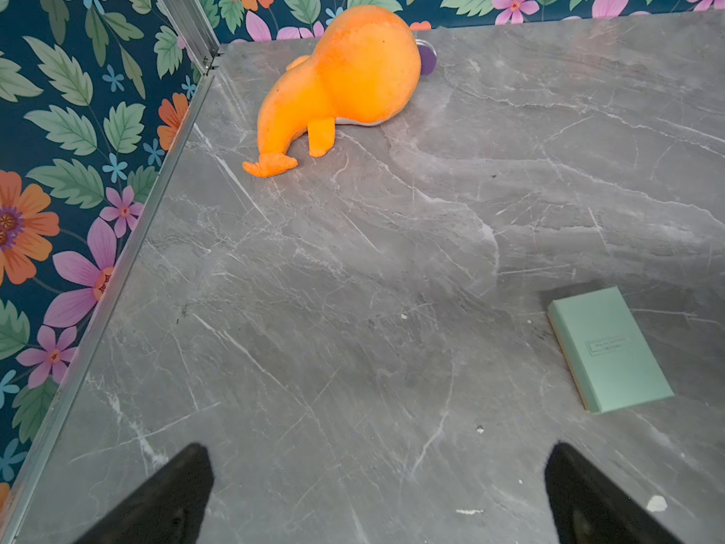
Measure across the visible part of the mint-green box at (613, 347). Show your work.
Real span ≈ 5.7 cm
Edge pixels: (569, 366), (642, 336)
Span in the image = √((642 - 569)² + (366 - 336)²) = 79 px
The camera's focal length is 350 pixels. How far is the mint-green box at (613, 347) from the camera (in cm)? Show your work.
Distance from the camera = focal length · real span / span in the image = 350 · 5.7 / 79 = 25.3 cm
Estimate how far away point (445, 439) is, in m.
0.268
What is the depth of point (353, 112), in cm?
37.9
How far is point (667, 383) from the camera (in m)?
0.246
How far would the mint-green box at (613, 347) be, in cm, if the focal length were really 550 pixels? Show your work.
Distance from the camera = focal length · real span / span in the image = 550 · 5.7 / 79 = 39.7 cm
